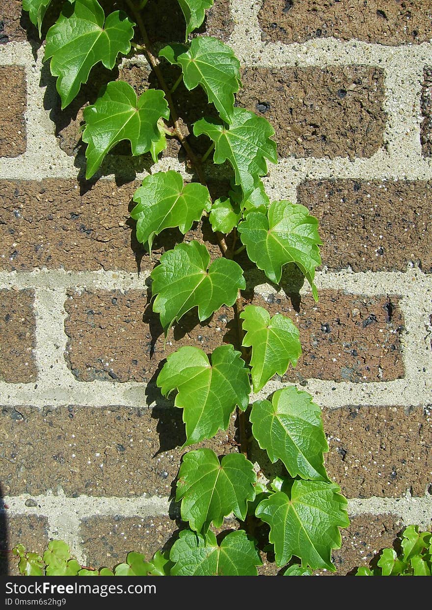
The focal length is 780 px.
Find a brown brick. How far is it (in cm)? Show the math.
Pixel: (319, 108)
Edge pixels: (238, 94), (384, 120)
Apparent span = √((384 − 238)² + (120 − 94)²) = 148 px
Real span ≈ 9.0 cm
Depth = focal length × real span ÷ apparent span = 780 × 9.0 ÷ 148 = 47.4 cm
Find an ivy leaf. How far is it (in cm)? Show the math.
Pixel: (283, 240)
Edge pixels: (248, 215), (317, 266)
Apparent span = √((317 − 248)² + (266 − 215)²) = 86 px
Real span ≈ 5.1 cm
Depth = focal length × real span ÷ apparent span = 780 × 5.1 ÷ 86 = 46.3 cm
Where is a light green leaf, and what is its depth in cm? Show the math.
Pixel: (205, 388)
Edge pixels: (201, 349), (211, 436)
Apparent span = √((211 − 201)² + (436 − 349)²) = 88 px
Real span ≈ 5.1 cm
Depth = focal length × real span ÷ apparent span = 780 × 5.1 ÷ 88 = 45.2 cm
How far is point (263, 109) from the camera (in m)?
0.473
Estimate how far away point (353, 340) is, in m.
0.486
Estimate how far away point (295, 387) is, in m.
0.475
